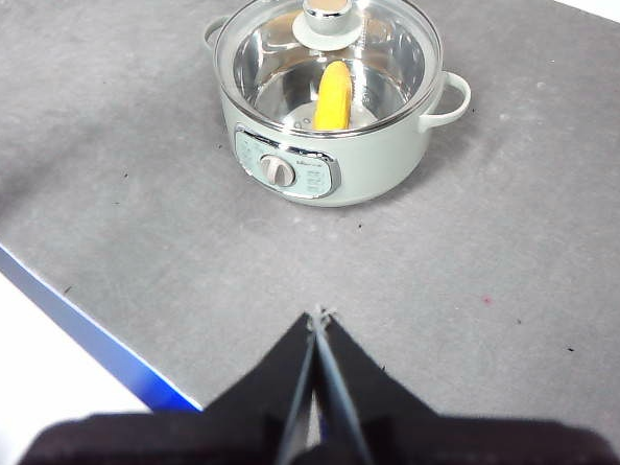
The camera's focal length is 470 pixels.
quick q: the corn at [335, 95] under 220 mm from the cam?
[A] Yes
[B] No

B

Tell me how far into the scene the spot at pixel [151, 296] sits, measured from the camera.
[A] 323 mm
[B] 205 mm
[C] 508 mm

C

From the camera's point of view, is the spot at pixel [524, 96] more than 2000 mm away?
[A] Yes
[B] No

B

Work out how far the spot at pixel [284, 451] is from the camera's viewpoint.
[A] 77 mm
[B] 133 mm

A

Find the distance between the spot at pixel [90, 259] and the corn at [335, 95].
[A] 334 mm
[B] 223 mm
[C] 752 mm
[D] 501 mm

A

